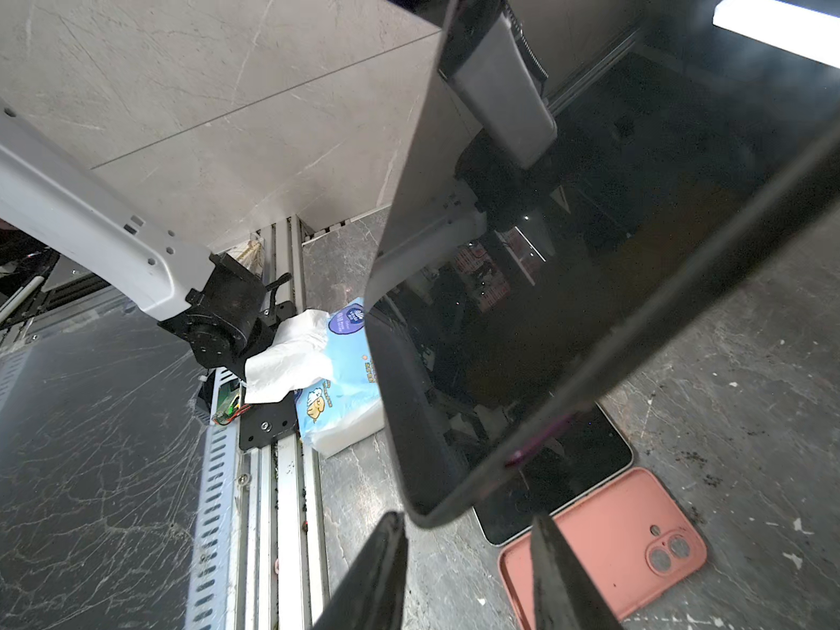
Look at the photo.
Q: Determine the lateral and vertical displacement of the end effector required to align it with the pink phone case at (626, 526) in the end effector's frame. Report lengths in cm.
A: right 12.6 centimeters / down 18.2 centimeters
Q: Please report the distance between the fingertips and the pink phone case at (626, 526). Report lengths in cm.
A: 25.8 centimeters
